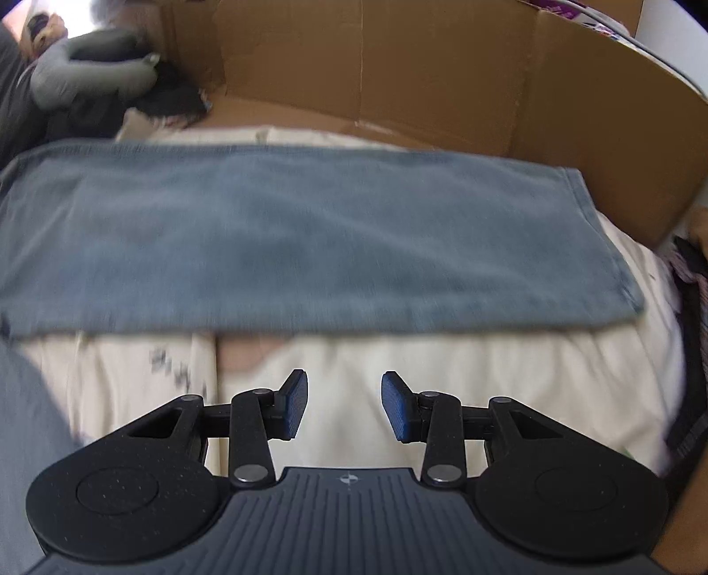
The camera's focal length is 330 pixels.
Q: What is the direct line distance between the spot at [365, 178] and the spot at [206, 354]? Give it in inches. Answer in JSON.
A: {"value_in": 8.5}
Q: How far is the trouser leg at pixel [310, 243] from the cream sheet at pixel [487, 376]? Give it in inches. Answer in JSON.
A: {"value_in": 6.5}
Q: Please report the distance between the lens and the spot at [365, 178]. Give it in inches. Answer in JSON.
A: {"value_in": 12.1}
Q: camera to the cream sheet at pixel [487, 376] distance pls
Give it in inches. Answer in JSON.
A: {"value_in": 8.1}
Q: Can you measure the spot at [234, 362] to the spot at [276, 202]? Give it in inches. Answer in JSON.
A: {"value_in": 5.9}
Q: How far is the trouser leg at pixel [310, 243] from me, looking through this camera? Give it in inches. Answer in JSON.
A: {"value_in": 10.1}
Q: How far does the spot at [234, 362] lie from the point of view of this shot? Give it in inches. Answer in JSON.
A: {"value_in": 8.3}
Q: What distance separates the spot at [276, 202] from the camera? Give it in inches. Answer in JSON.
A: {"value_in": 11.2}
